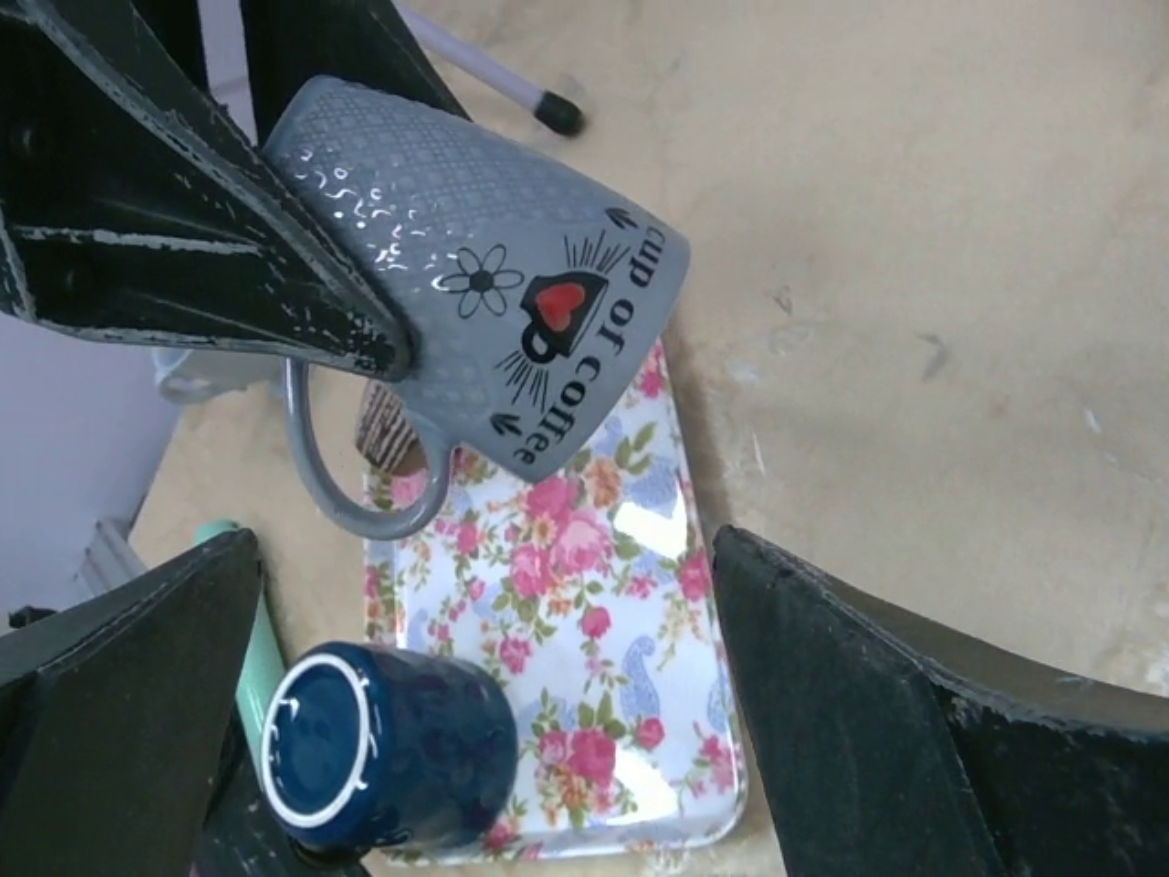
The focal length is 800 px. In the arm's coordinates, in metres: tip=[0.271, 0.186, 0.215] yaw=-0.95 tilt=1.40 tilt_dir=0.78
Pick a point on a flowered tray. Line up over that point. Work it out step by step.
Flowered tray: at (545, 585)
Going straight down, the gripper lands at: (872, 730)
Offset right in the picture ≈ -0.132 m
Offset up in the picture ≈ 0.085 m
Picture right, in the arm's axes = (cos(yaw), sin(yaw)) = (cos(-0.95), sin(-0.95)) = (0.582, -0.813)
Picture up, in the arm's axes = (-sin(yaw), cos(yaw)) = (0.813, 0.582)
Move = offset right × picture right + offset up × picture up = -0.132 × (0.582, -0.813) + 0.085 × (0.813, 0.582) = (-0.008, 0.157) m
Goal = tip + move = (0.271, 0.186) + (-0.008, 0.157) = (0.263, 0.343) m
Distance to move = √((-0.008)² + 0.157²) = 0.157 m
Lined up already (within 0.02 m)? 0.157 ≥ 0.02, so no
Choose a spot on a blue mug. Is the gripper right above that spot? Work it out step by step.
Blue mug: at (389, 729)
Going straight down, the gripper lands at: (872, 730)
Offset right in the picture ≈ -0.157 m
Offset up in the picture ≈ 0.010 m
Picture right, in the arm's axes = (cos(yaw), sin(yaw)) = (cos(-0.95), sin(-0.95)) = (0.582, -0.813)
Picture up, in the arm's axes = (-sin(yaw), cos(yaw)) = (0.813, 0.582)
Move = offset right × picture right + offset up × picture up = -0.157 × (0.582, -0.813) + 0.010 × (0.813, 0.582) = (-0.083, 0.133) m
Goal = tip + move = (0.271, 0.186) + (-0.083, 0.133) = (0.188, 0.319) m
Distance to move = √((-0.083)² + 0.133²) = 0.157 m
Lined up (within 0.02 m)? 0.157 ≥ 0.02, so no
